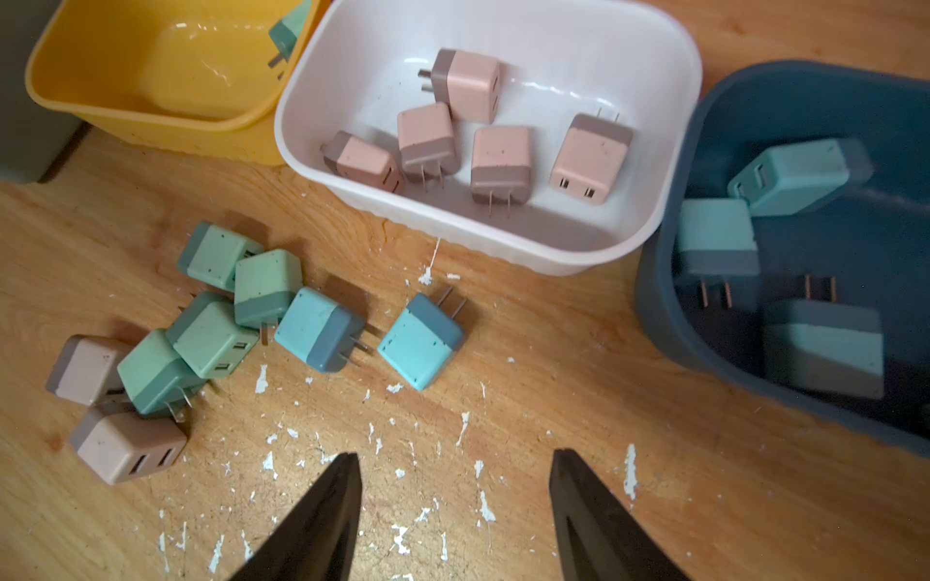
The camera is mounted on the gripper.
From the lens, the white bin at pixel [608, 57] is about 22.3 cm away.
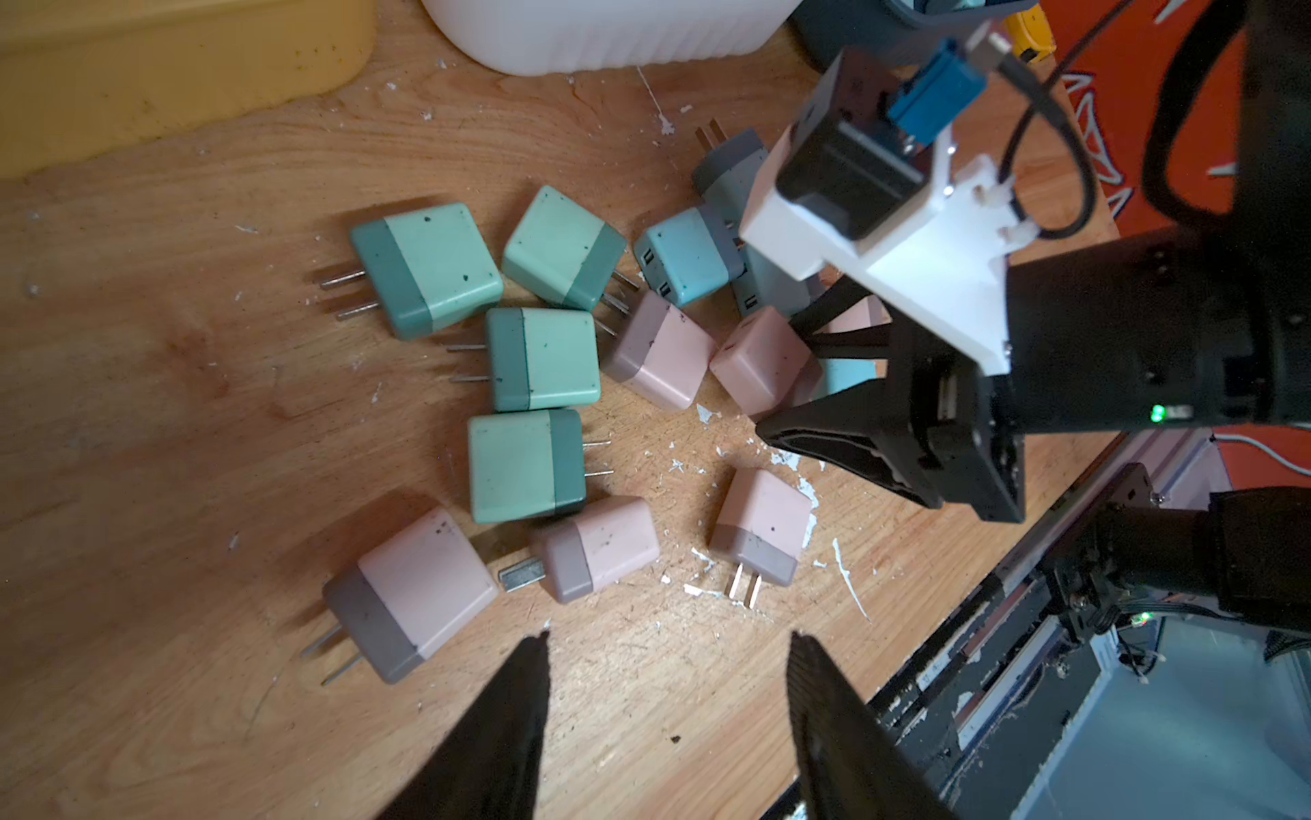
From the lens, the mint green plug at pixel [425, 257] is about 18.1 cm away.
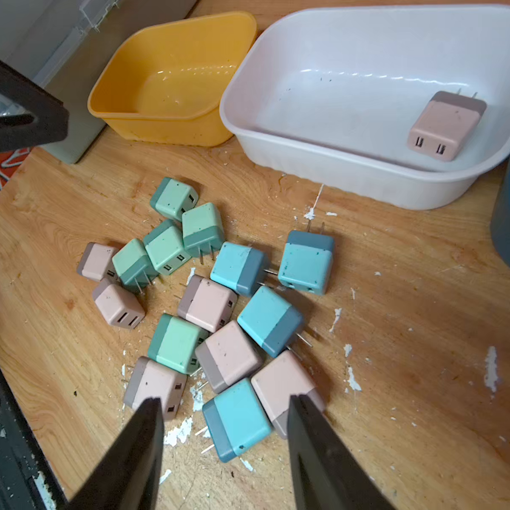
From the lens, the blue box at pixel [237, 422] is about 21.8 cm away.
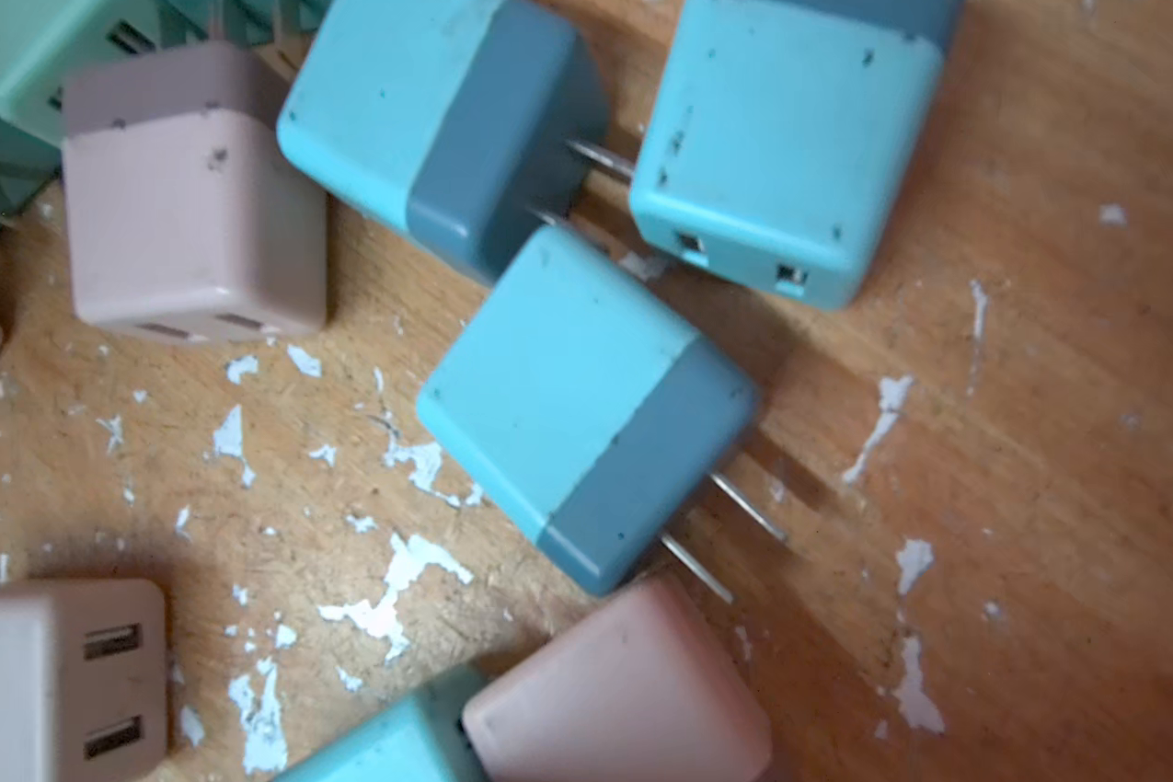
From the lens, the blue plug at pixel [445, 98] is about 10.2 cm away.
